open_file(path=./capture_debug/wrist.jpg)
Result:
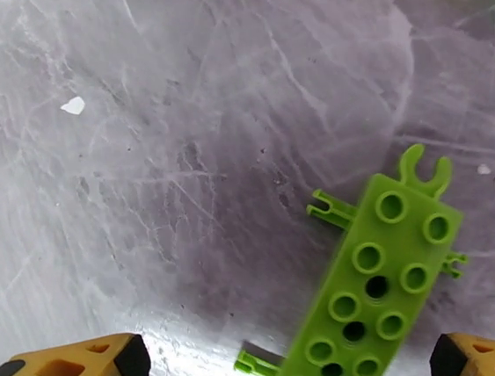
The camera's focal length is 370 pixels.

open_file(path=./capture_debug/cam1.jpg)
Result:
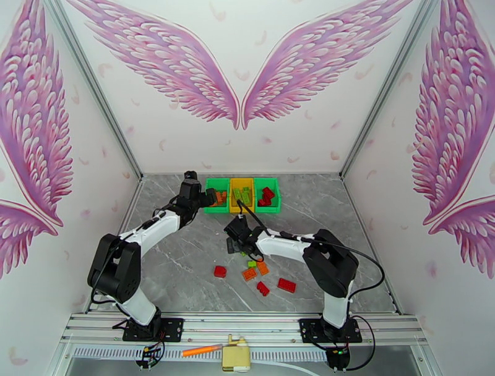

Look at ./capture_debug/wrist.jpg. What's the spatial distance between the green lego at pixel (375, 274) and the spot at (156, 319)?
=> 8.7 centimeters
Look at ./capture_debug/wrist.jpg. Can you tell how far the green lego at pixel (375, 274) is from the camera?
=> 9.7 centimeters
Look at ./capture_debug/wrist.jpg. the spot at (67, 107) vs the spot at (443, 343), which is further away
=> the spot at (67, 107)
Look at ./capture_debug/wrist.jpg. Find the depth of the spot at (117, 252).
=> 13.9 centimeters
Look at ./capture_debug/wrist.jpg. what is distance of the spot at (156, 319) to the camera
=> 13.6 centimeters
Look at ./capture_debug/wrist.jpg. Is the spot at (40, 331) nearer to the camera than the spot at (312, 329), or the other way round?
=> the spot at (312, 329)
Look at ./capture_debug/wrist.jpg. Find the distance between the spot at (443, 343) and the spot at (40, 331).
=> 17.1 centimeters
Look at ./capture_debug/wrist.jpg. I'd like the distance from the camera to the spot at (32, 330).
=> 14.9 centimeters
